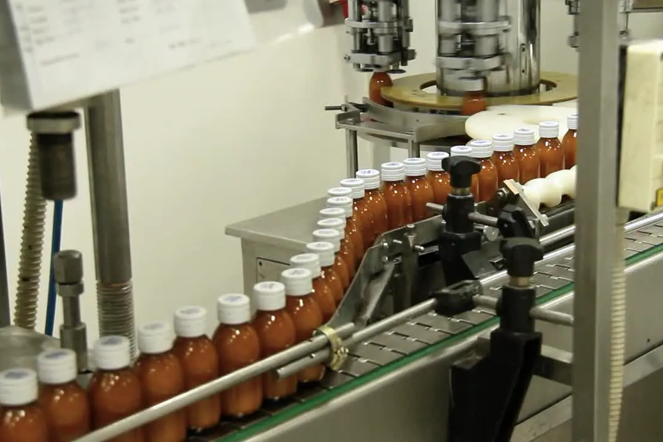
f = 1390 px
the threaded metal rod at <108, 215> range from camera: 1.7 meters.
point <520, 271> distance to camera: 1.6 meters.
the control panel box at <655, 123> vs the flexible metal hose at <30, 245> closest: The control panel box.
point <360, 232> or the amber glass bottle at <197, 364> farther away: Point <360, 232>.
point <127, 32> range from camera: 1.3 meters.
